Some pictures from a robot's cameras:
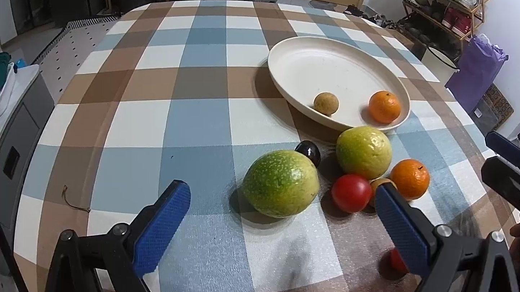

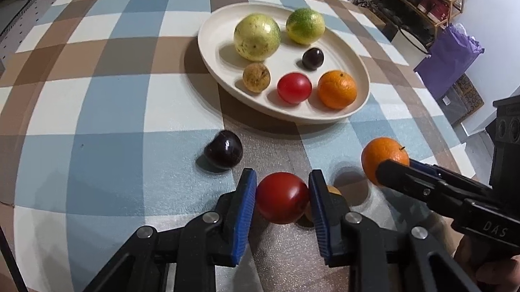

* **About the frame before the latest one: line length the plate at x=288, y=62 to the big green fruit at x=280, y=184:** 206 mm
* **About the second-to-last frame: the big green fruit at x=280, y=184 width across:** 48 mm
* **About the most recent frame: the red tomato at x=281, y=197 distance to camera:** 114 mm
